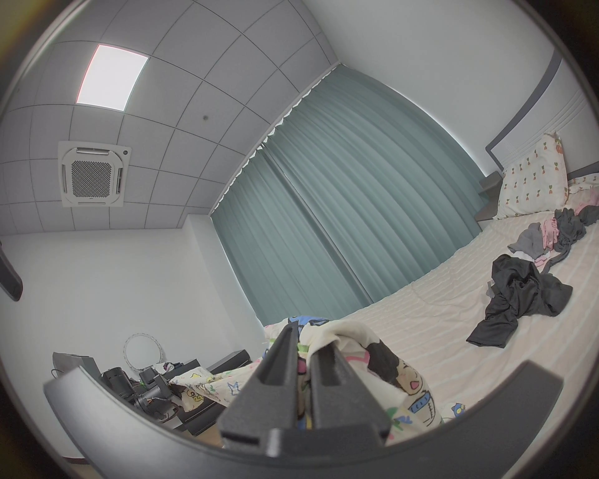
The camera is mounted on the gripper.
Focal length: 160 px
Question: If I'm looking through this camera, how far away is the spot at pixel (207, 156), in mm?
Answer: I'd estimate 1895 mm.

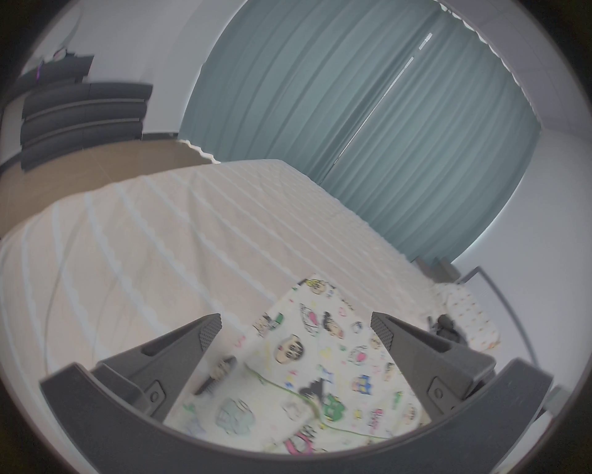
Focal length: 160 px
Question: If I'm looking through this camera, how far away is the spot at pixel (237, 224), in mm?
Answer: I'd estimate 357 mm.

